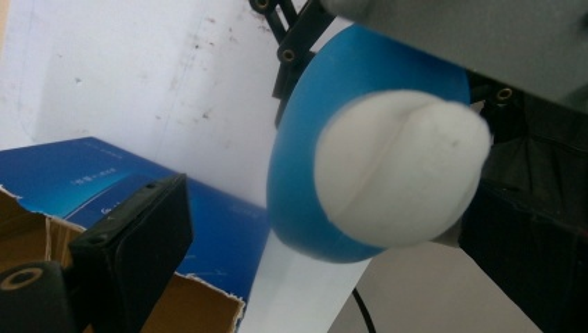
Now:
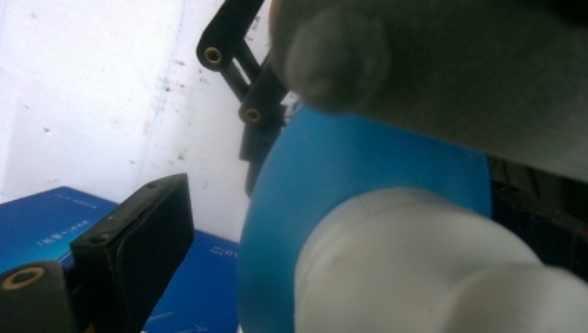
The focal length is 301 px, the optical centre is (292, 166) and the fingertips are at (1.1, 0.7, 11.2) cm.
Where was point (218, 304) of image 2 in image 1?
[237, 254]
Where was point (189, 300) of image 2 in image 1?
[210, 247]
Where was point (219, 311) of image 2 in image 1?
[238, 260]
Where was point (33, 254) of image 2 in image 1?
[67, 191]
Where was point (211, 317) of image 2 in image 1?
[231, 263]
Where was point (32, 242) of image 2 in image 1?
[65, 181]
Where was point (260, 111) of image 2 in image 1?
[294, 53]
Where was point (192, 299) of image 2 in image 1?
[212, 247]
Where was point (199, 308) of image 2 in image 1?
[219, 255]
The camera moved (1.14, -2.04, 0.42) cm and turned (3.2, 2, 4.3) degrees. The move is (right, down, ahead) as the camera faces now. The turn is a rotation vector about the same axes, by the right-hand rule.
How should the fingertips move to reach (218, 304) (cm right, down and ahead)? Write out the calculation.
In image 1: (237, 254)
Lens distortion: small
Corrected for the turn = (237, 254) rotated by (-3.2, -2, -4.3) degrees = (233, 278)
Disparity in y = 278 - 304 = -26 px
Pixels from centre = 278 - 166 = 112 px
Depth = (focal length * move down - pixels from centre * move ahead) / disparity = (301 * (-2.04) - 112 * 0.42) / (-26) = (-614.04 - 47.04) / (-26) = -661.08 / (-26) = 25.4 cm
Right of the camera = (x - centre x) * depth / focal length = (218 - 292) * 25.4 / 301 = -6.2 cm
Down from the camera = (y - centre y) * depth / focal length = (304 - 166) * 25.4 / 301 = 11.6 cm
Offset = (right, down, depth) - fingertips = (-6.2, 11.6, 25.4) - (1.1, 0.7, 11.2) = (-7.3, 10.9, 14.2) cm
Between the fingers? no
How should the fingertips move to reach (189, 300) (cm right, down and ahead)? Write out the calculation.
In image 1: (210, 247)
Lens distortion: small
Corrected for the turn = (210, 247) rotated by (-3.2, -2, -4.3) degrees = (204, 273)
Disparity in y = 273 - 300 = -27 px
Pixels from centre = 273 - 166 = 107 px
Depth = (focal length * move down - pixels from centre * move ahead) / disparity = (301 * (-2.04) - 107 * 0.42) / (-27) = (-614.04 - 44.94) / (-27) = -658.98 / (-27) = 24.4 cm
Right of the camera = (x - centre x) * depth / focal length = (189 - 292) * 24.4 / 301 = -8.3 cm
Down from the camera = (y - centre y) * depth / focal length = (300 - 166) * 24.4 / 301 = 10.9 cm
Offset = (right, down, depth) - fingertips = (-8.3, 10.9, 24.4) - (1.1, 0.7, 11.2) = (-9.4, 10.2, 13.2) cm
Between the fingers? no
